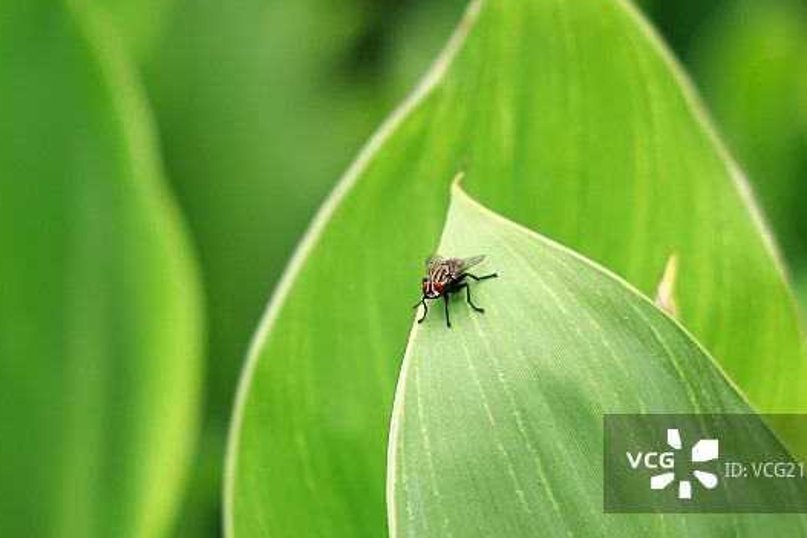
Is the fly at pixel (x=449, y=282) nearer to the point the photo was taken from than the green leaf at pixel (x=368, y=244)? yep
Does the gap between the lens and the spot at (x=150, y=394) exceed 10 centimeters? yep
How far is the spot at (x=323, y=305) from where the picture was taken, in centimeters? 20.1 centimeters
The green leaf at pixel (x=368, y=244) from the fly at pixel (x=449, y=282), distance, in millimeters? 36 millimeters
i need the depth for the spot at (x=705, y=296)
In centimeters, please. 19.9 centimeters
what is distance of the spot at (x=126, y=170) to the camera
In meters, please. 0.264 meters
